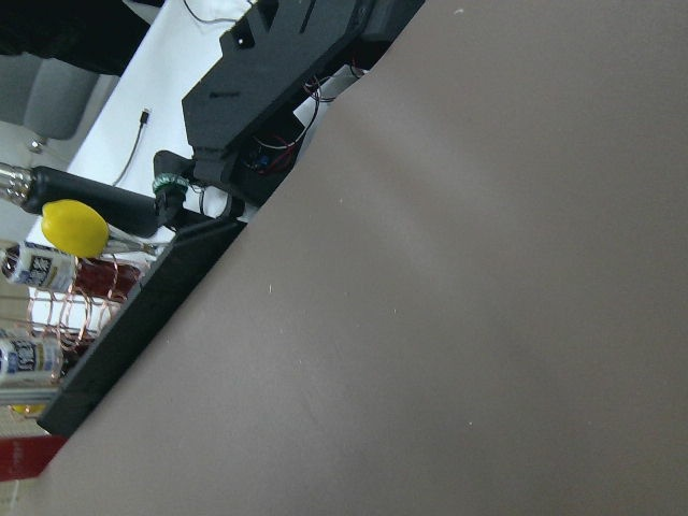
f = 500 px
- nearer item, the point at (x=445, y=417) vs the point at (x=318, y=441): The point at (x=445, y=417)
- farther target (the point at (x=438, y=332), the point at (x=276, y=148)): The point at (x=276, y=148)
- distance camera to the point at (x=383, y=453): 34.5 centimeters
